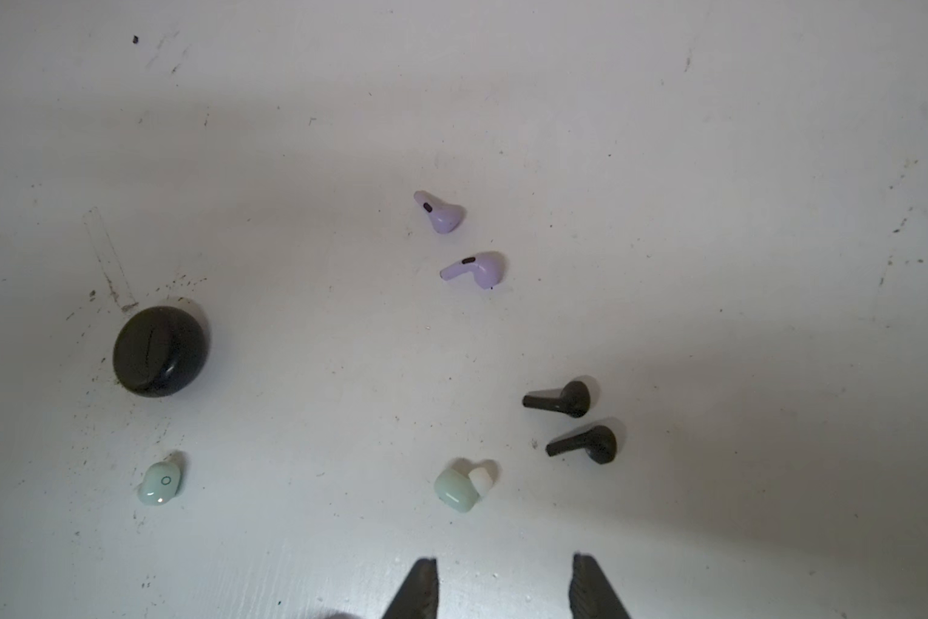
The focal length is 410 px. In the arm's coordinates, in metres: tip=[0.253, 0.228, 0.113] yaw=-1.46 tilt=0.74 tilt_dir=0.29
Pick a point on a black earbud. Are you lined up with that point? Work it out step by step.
Black earbud: at (572, 402)
Spot straight below the gripper: (535, 519)
Error right in the picture ≈ 0.020 m
Error up in the picture ≈ 0.050 m
Picture right, in the arm's axes = (cos(yaw), sin(yaw)) = (cos(-1.46), sin(-1.46)) = (0.111, -0.994)
Picture up, in the arm's axes = (-sin(yaw), cos(yaw)) = (0.994, 0.111)
Move = error right × picture right + error up × picture up = 0.020 × (0.111, -0.994) + 0.050 × (0.994, 0.111) = (0.052, -0.014) m
New position = tip + move = (0.253, 0.228) + (0.052, -0.014) = (0.305, 0.214) m
Length of the move = √(0.052² + (-0.014)²) = 0.054 m
Lined up (within 0.02 m)? 0.054 ≥ 0.02, so no
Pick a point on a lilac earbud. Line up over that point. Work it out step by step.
Lilac earbud: at (487, 263)
Spot straight below the gripper: (535, 519)
Error right in the picture ≈ -0.020 m
Error up in the picture ≈ 0.119 m
Picture right, in the arm's axes = (cos(yaw), sin(yaw)) = (cos(-1.46), sin(-1.46)) = (0.111, -0.994)
Picture up, in the arm's axes = (-sin(yaw), cos(yaw)) = (0.994, 0.111)
Move = error right × picture right + error up × picture up = -0.020 × (0.111, -0.994) + 0.119 × (0.994, 0.111) = (0.116, 0.033) m
New position = tip + move = (0.253, 0.228) + (0.116, 0.033) = (0.369, 0.261) m
Length of the move = √(0.116² + 0.033²) = 0.121 m
Lined up before moving (within 0.02 m)? 0.121 ≥ 0.02, so no
